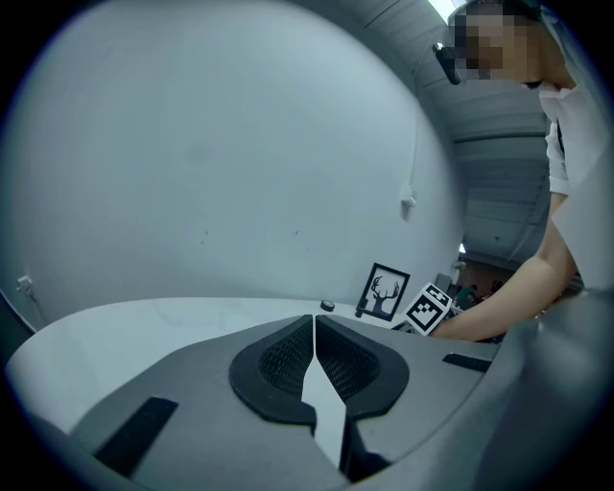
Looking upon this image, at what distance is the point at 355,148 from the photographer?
48.0 centimetres

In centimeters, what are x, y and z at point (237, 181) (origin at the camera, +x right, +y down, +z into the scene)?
(-19.1, -16.7, 34.1)

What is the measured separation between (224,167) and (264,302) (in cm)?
38.2

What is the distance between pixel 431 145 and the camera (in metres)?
0.768

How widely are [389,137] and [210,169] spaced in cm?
75.0

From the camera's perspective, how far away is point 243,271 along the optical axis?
387 millimetres

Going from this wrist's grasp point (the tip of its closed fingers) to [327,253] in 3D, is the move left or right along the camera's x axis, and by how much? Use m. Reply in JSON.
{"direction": "right", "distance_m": 0.053}

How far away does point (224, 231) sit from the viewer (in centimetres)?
35.0

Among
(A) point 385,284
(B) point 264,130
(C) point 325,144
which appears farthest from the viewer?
(A) point 385,284

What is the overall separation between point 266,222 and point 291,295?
0.833 ft

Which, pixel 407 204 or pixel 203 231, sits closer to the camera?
pixel 203 231

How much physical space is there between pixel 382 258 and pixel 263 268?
542mm

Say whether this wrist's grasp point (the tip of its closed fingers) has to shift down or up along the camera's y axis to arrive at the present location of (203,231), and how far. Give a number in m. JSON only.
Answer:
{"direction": "up", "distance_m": 0.088}

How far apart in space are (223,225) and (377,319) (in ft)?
1.996

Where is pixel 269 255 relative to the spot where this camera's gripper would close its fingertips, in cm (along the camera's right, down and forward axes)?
(-12.8, -2.2, 30.5)

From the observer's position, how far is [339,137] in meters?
0.443

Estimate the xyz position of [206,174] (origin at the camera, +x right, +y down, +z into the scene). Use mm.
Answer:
(-263, -181, 302)

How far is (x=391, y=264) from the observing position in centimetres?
70.2

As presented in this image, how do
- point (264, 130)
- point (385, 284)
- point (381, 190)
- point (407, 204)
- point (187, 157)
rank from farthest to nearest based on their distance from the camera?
point (407, 204), point (381, 190), point (385, 284), point (264, 130), point (187, 157)

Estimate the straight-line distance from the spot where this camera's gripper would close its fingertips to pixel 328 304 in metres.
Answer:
0.395

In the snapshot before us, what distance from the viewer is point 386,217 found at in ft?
2.029

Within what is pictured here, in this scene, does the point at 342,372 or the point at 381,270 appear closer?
the point at 342,372

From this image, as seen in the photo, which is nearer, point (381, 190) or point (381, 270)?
point (381, 270)

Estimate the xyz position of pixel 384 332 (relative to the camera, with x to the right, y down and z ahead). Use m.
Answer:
(0.045, 0.053, 0.075)

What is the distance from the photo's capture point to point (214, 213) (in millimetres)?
330

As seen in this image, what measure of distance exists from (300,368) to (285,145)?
483 millimetres

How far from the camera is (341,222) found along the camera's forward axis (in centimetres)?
50.9
